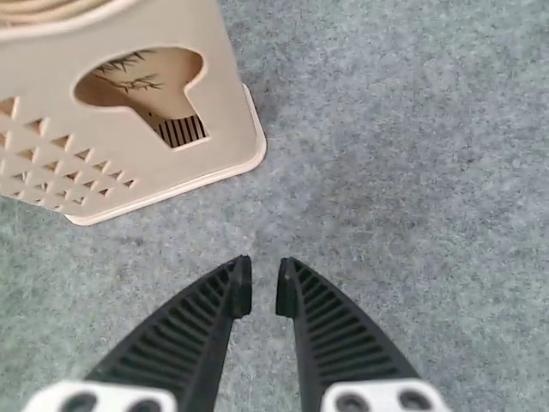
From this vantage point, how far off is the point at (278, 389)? Around 21.9 cm.
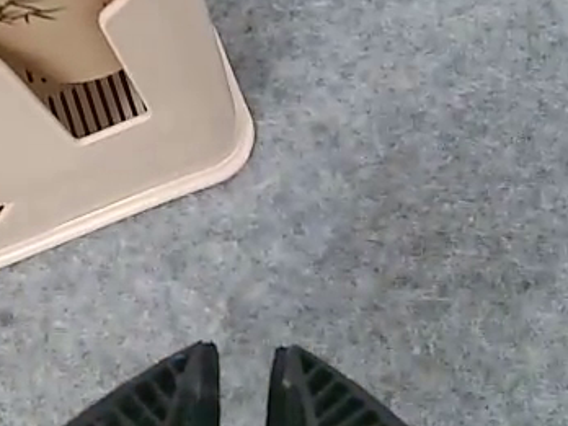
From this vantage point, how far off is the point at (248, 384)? Around 23.4 cm.
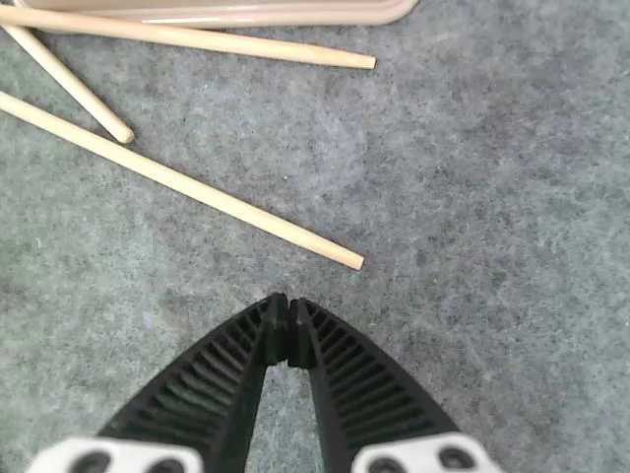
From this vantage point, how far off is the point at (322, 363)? Around 10.2 cm.
